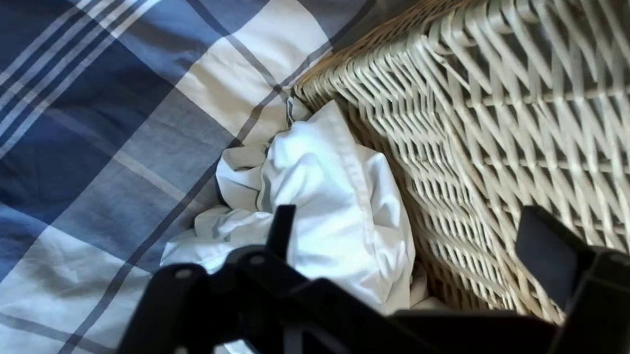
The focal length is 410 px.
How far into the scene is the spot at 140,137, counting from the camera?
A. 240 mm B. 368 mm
B

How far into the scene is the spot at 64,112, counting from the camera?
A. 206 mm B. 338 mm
B

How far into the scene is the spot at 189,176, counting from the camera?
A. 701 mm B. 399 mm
B

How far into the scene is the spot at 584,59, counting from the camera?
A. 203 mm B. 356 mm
A

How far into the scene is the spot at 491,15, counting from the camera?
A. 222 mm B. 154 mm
A

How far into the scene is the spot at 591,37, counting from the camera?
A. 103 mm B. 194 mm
B

